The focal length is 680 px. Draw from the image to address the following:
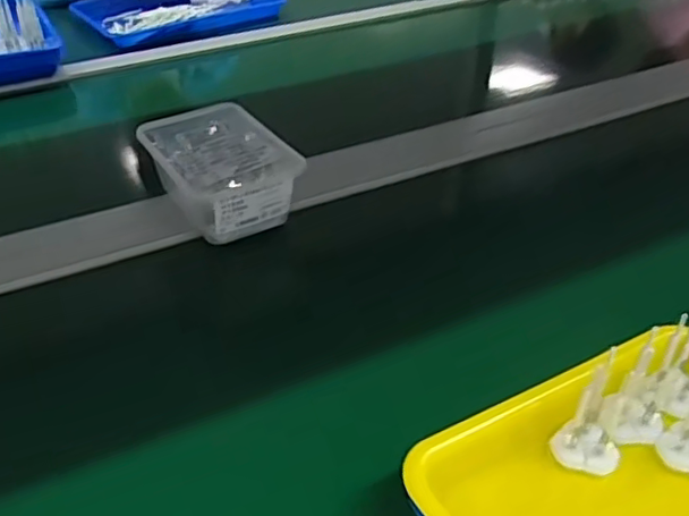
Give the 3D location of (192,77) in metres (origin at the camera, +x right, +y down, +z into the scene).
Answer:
(-0.374, -0.442, 1.634)

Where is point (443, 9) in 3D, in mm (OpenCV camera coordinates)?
(199, -503, 1389)

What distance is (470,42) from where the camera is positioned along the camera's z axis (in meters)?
1.41

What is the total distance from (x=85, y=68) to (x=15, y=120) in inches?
6.36

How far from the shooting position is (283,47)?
161.6 cm

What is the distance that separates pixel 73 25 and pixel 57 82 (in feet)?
1.13

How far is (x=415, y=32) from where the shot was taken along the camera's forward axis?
1.48 m

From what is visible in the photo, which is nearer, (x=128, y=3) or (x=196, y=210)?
(x=196, y=210)

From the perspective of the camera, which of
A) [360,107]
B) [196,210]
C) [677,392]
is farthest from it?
[360,107]

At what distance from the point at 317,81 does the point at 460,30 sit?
392 millimetres

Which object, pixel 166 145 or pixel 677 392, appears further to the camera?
pixel 166 145

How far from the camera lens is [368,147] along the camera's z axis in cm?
129.2

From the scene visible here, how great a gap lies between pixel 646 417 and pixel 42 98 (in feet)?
3.20

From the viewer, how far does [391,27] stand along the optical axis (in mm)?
1490

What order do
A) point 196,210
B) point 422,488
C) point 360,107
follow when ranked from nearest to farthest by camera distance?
1. point 422,488
2. point 196,210
3. point 360,107

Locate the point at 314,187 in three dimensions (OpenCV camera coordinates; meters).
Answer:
(-0.058, -0.132, 1.272)

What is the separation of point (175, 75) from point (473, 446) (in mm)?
1405

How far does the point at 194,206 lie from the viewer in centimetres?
61.9

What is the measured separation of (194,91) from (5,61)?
730 mm

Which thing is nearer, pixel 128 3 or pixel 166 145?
pixel 166 145

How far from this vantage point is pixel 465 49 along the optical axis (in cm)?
142.8

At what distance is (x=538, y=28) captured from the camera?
254.8cm

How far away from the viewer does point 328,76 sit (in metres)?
1.64
